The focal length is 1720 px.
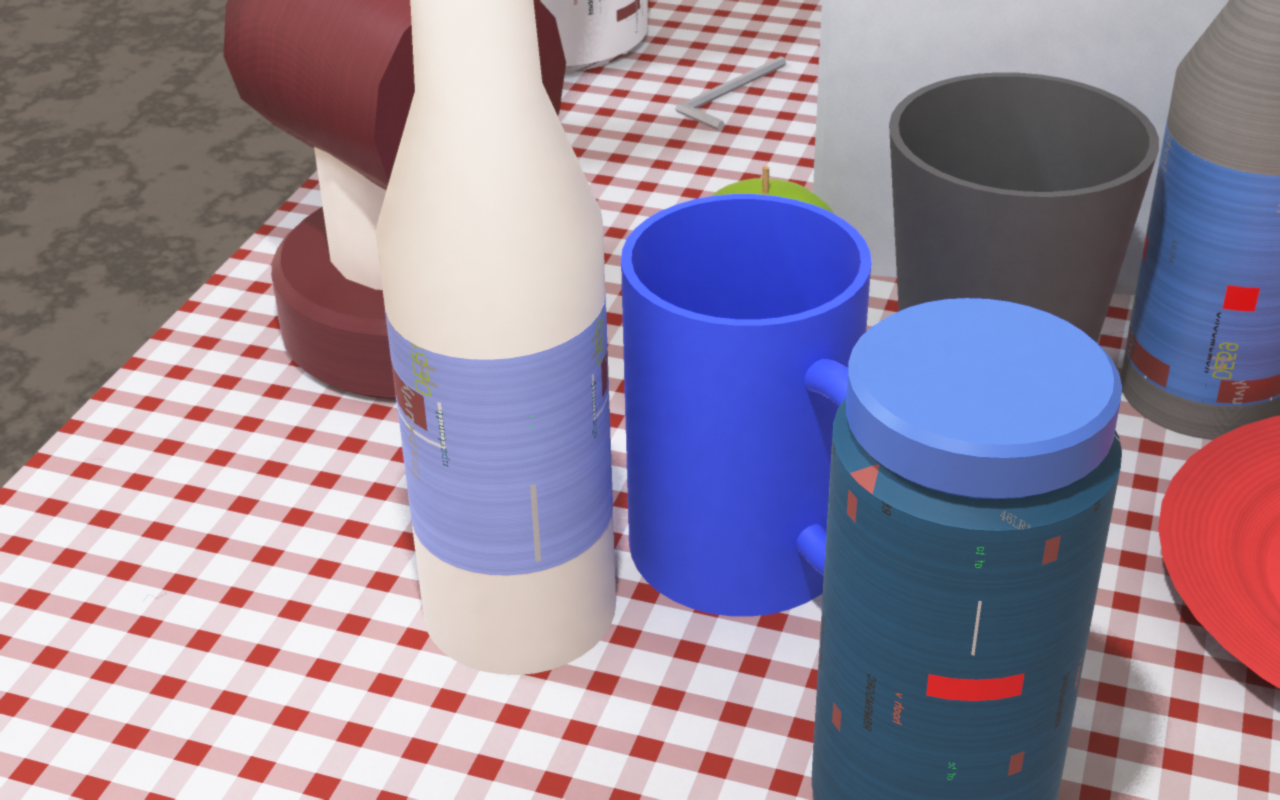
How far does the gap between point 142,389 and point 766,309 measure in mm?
242

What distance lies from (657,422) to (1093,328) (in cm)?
16.0

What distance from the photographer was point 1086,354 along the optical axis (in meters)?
0.391

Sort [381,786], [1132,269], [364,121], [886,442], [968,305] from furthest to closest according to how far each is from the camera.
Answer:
[1132,269] → [364,121] → [381,786] → [968,305] → [886,442]

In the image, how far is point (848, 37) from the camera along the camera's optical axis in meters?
0.632

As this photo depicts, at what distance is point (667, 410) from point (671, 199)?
0.261 m

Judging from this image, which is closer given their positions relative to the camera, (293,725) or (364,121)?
(293,725)

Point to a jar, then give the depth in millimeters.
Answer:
(962, 553), 378 millimeters

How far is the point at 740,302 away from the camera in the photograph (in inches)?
21.51

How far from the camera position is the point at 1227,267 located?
56.1 cm

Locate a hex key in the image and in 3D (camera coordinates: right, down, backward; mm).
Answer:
(722, 90), at (39, -147, -817)

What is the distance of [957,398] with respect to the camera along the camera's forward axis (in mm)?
378

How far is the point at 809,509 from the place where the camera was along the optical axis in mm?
514

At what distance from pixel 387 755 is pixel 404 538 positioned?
94 mm

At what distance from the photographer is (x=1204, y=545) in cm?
53.8

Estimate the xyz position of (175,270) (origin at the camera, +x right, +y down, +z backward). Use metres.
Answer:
(-0.655, -0.183, -2.433)

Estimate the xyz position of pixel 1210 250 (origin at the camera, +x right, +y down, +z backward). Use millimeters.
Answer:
(185, -49, -560)

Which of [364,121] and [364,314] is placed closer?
[364,121]

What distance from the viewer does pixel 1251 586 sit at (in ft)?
1.733
